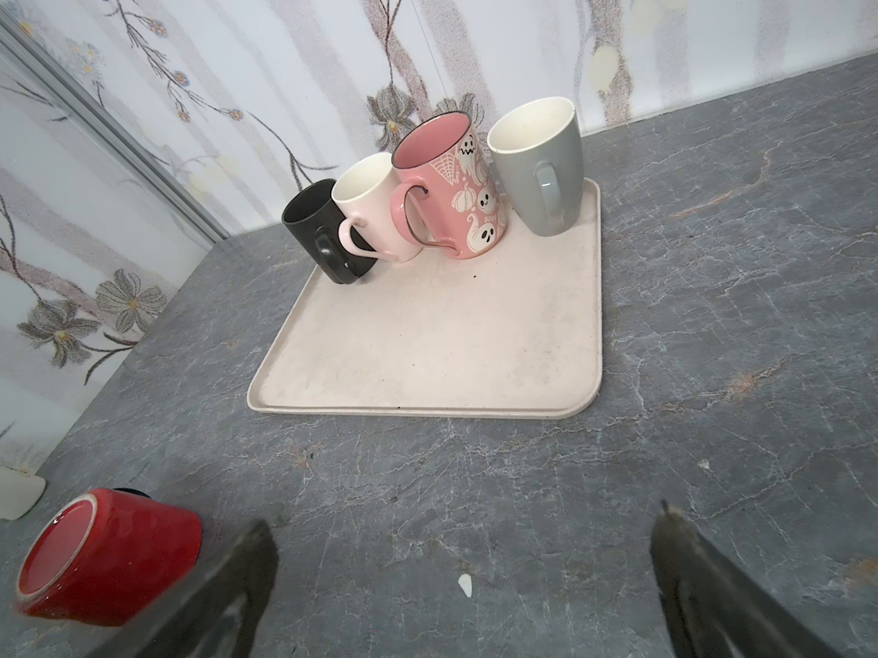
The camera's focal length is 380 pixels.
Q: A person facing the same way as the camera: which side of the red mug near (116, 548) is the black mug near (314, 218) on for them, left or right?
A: right
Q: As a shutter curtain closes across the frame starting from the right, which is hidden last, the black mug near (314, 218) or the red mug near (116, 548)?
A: the red mug
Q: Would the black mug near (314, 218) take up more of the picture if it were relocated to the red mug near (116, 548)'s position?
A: yes
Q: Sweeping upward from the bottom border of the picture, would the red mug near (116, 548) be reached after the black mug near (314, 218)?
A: no
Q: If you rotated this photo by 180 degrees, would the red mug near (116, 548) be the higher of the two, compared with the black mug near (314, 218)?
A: yes
